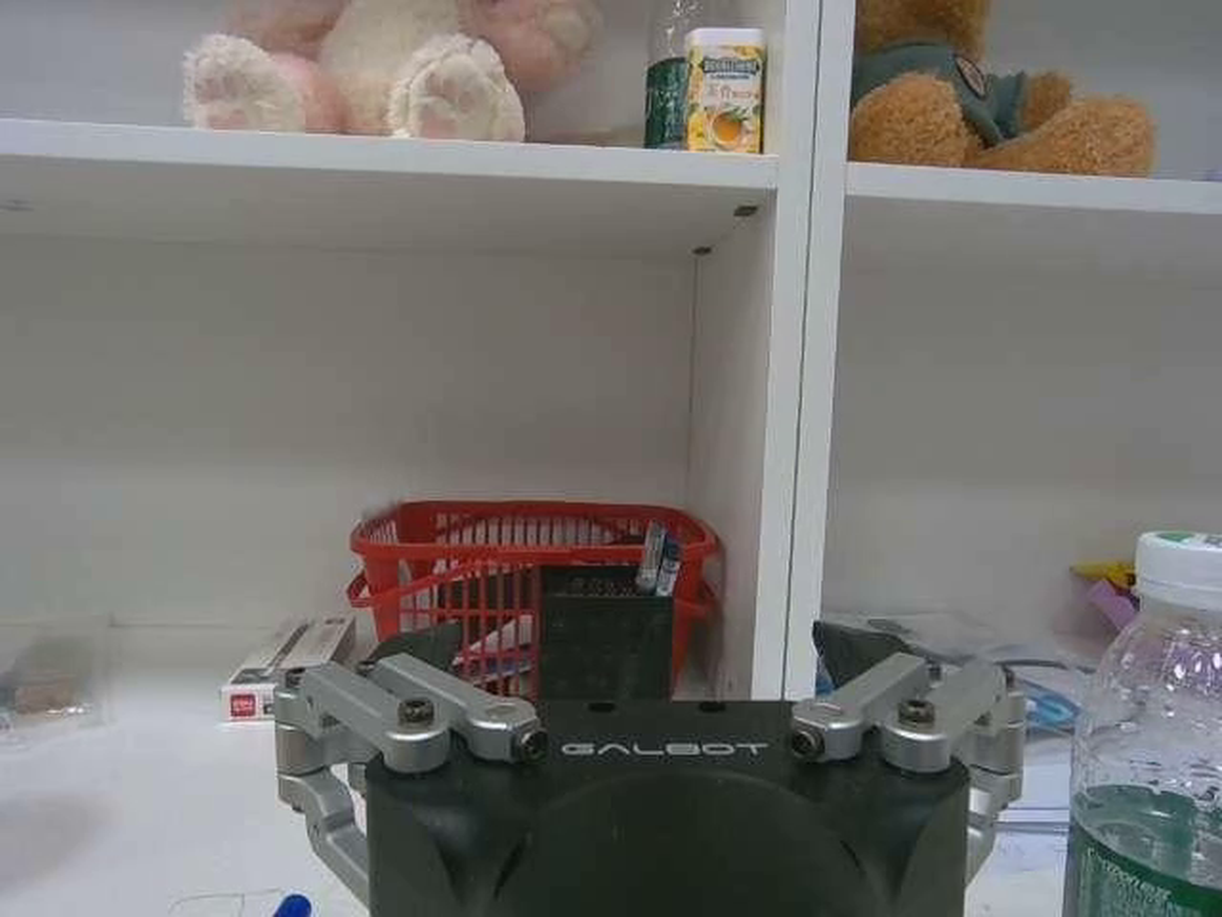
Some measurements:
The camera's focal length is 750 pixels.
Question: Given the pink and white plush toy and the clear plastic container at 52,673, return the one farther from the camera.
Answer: the clear plastic container

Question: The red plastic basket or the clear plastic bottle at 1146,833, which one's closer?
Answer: the clear plastic bottle

